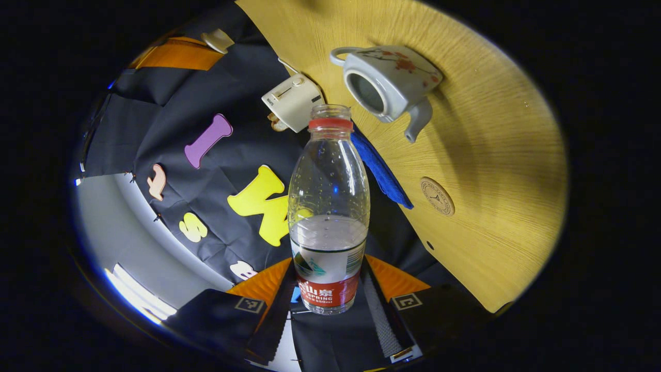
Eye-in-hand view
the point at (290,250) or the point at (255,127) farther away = the point at (290,250)
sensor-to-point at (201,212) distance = 68.9 cm
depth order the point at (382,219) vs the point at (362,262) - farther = the point at (382,219)
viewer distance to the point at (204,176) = 60.4 cm
